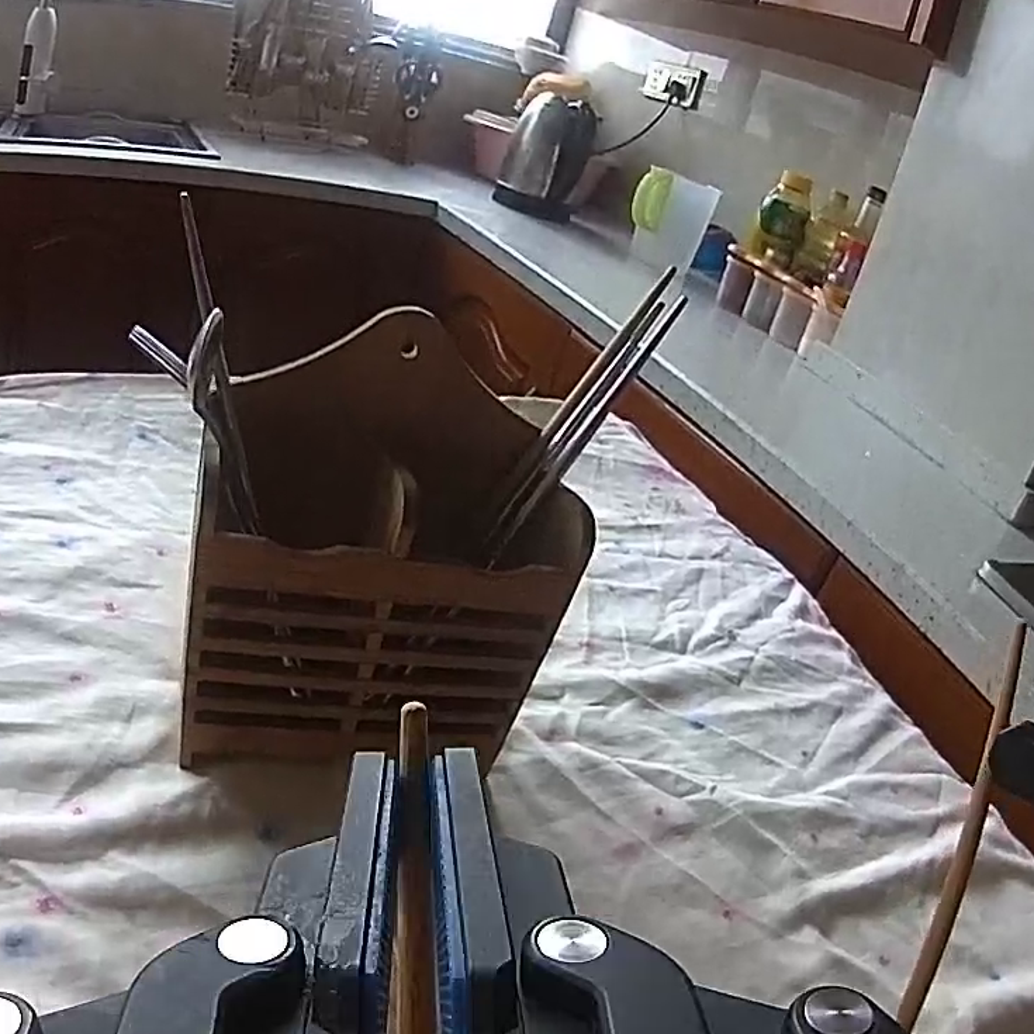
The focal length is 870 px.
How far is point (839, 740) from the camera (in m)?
0.47
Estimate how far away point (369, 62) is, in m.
1.48
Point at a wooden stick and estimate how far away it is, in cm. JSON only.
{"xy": [981, 789], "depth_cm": 19.3}
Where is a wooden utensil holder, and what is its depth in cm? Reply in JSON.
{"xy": [308, 637], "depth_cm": 32.4}
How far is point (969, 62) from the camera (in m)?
0.75
